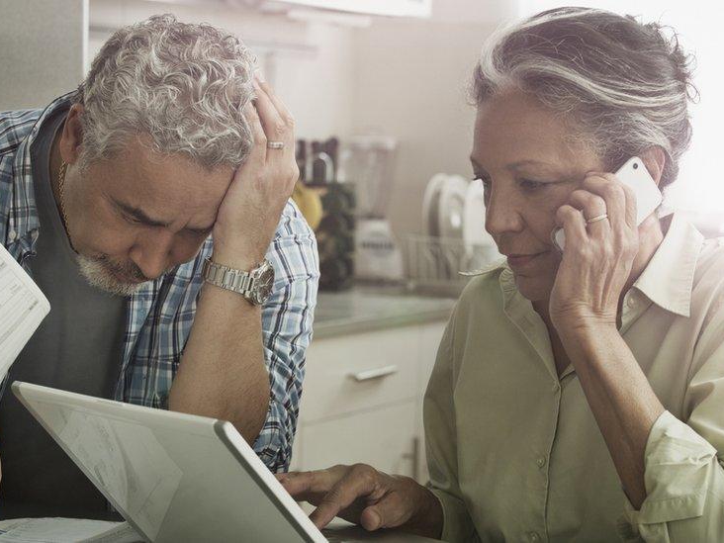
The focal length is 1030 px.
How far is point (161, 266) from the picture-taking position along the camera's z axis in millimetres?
1334

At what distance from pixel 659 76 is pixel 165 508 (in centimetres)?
75

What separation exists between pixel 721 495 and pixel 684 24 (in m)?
2.11

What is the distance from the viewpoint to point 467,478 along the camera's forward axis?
1.40m

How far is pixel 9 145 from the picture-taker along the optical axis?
4.93 ft

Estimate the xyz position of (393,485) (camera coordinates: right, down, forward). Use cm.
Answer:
(4, 27, 130)

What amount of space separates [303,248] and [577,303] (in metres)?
0.53

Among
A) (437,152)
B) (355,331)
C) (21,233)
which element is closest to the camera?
(21,233)

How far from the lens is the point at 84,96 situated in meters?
1.34

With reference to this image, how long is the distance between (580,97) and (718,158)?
1.82m

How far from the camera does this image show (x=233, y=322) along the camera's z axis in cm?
141

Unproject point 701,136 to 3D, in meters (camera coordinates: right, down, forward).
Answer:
(0.95, -0.38, 2.90)

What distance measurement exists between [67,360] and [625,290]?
2.58ft

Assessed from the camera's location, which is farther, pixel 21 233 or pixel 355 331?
pixel 355 331

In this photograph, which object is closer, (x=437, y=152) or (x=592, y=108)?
(x=592, y=108)

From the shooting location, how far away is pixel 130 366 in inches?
60.1

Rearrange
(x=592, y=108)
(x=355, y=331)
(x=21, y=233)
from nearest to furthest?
(x=592, y=108) → (x=21, y=233) → (x=355, y=331)

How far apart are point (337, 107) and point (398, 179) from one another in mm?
321

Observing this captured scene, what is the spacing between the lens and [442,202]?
10.2 feet

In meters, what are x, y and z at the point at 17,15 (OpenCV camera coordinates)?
(-0.59, -0.44, 1.77)

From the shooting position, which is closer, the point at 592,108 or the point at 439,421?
the point at 592,108

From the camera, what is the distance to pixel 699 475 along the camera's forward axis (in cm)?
106

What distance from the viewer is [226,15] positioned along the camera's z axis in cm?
304
